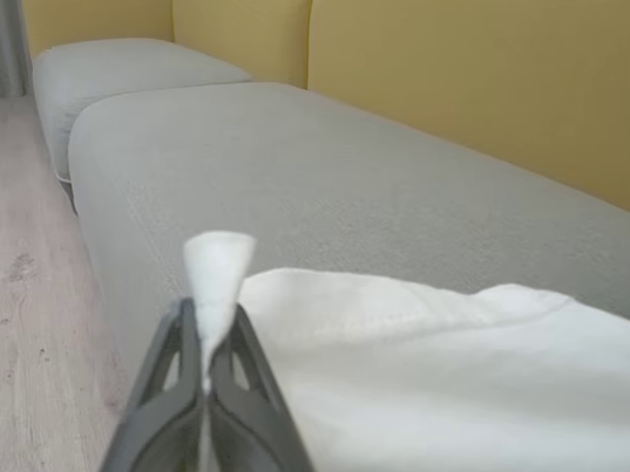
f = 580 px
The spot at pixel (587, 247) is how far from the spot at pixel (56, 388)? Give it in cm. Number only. 75.8
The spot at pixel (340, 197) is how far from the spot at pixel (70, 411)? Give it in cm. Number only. 53.4
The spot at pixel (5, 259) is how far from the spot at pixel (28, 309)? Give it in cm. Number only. 25.7
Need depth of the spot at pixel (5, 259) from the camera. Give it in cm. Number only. 125.2
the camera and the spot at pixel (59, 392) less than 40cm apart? No.
